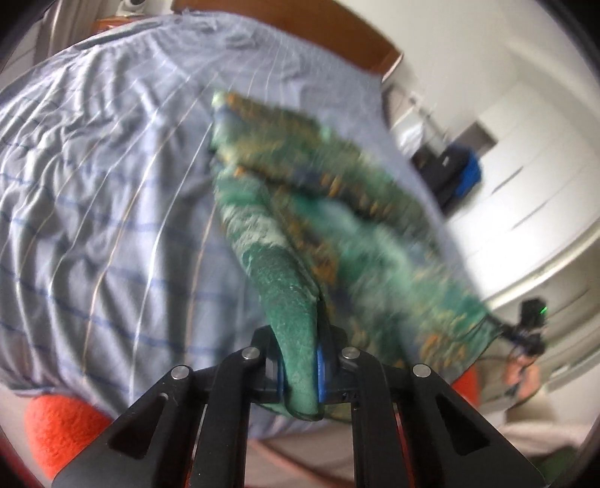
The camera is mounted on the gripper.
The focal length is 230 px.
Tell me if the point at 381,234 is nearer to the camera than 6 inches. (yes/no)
no

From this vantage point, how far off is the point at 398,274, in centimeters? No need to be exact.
approximately 34 centimeters

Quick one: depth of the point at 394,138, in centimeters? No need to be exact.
approximately 172 centimeters

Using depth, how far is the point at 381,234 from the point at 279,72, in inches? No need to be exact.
approximately 31 inches

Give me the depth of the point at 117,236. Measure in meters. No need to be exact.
approximately 0.17 meters

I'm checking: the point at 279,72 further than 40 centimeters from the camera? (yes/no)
yes

